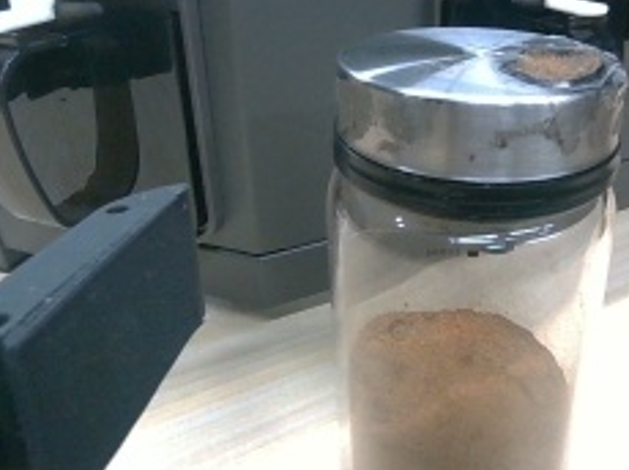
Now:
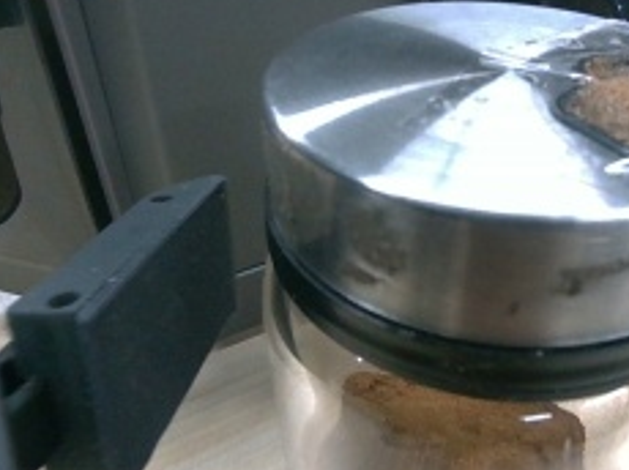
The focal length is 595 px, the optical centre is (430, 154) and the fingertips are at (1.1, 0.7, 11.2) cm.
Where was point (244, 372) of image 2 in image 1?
[293, 335]
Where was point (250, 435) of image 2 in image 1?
[296, 376]
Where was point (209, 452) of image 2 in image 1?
[266, 386]
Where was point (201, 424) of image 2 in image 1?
[259, 368]
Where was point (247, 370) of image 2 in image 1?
[295, 333]
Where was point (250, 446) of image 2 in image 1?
[296, 383]
